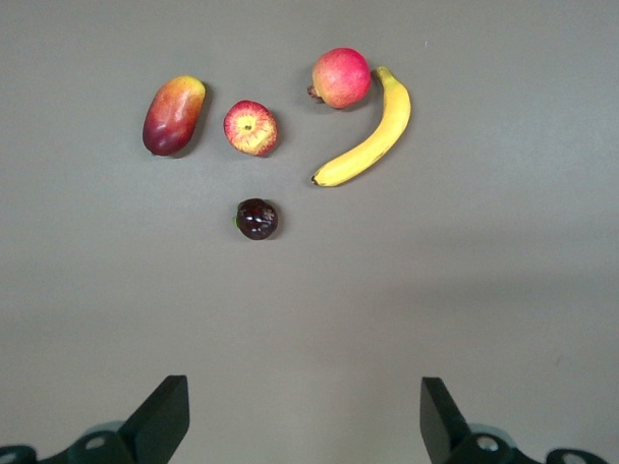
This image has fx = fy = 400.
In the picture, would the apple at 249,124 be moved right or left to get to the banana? right
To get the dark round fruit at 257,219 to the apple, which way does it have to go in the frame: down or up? up
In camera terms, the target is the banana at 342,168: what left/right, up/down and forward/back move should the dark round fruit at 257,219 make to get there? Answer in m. right 0.121 m, up 0.072 m, forward 0.000 m
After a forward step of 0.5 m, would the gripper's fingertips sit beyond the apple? yes
